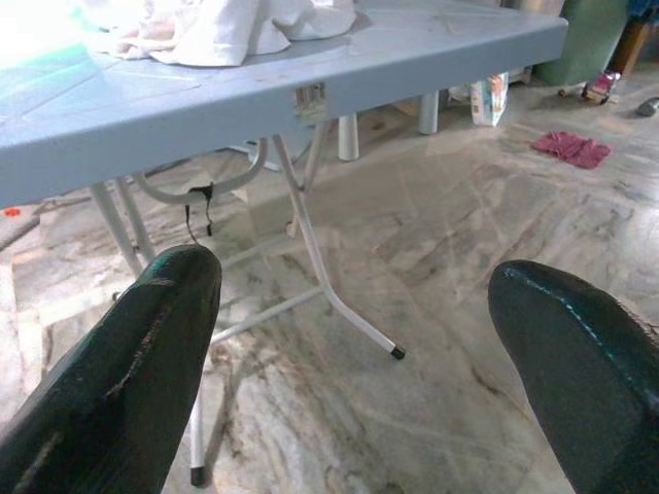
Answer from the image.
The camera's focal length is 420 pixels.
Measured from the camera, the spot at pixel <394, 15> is 55.3 centimetres away.
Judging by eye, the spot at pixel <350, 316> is 100.8 centimetres from the camera.
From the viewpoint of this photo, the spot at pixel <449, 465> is 83.4 centimetres away.
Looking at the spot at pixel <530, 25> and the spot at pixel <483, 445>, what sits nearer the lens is the spot at pixel <530, 25>.
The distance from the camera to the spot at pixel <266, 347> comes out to 103.2 centimetres.
